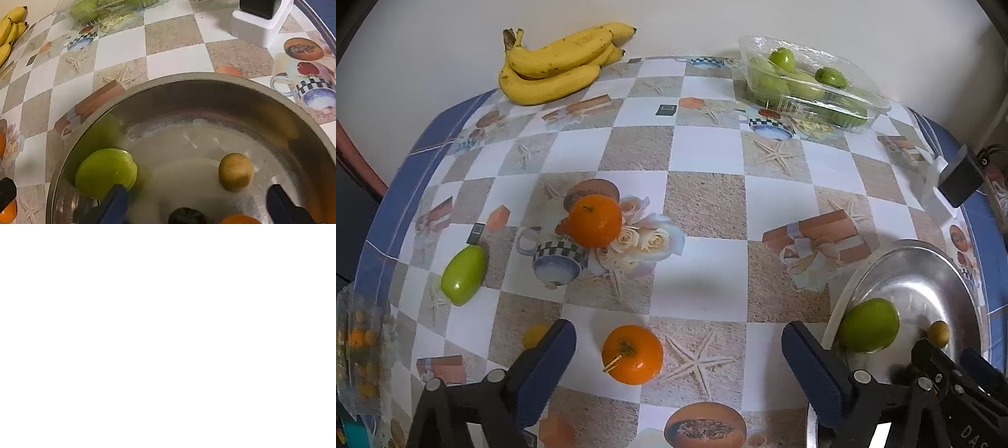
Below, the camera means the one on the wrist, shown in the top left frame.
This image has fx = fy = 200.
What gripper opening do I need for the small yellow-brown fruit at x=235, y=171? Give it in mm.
25
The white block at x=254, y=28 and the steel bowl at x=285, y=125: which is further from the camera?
white block
